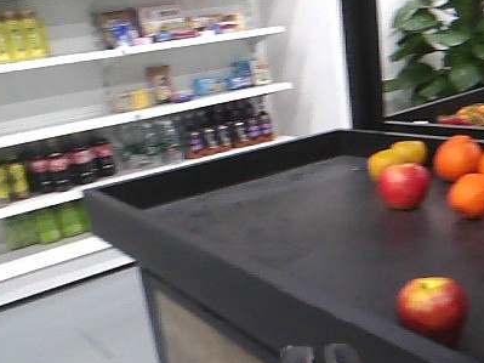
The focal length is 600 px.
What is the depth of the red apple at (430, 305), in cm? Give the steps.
Real span ≈ 7.3 cm
Endpoints: (397, 295), (465, 317)
Span in the image = √((465 - 397)² + (317 - 295)²) = 71 px
Distance from the camera = focal length · real span / span in the image = 600 · 7.3 / 71 = 61.7 cm
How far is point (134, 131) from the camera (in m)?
3.223
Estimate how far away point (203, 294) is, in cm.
90.6
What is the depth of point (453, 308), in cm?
61.8
